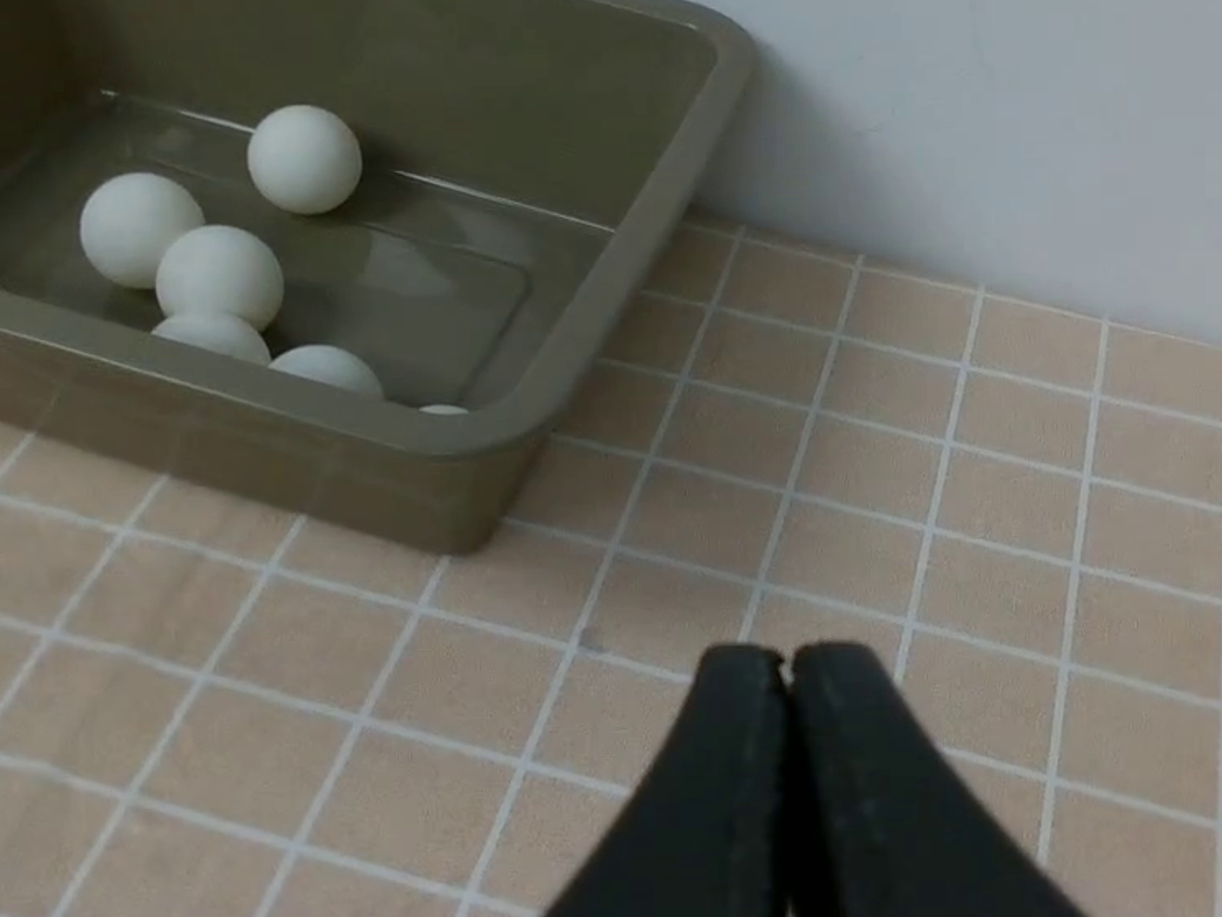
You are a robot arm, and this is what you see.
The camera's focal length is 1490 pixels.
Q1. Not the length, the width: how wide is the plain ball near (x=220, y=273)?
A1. roughly 28 mm

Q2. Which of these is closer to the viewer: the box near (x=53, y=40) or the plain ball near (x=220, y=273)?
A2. the plain ball

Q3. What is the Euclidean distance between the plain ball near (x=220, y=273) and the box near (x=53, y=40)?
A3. roughly 167 mm

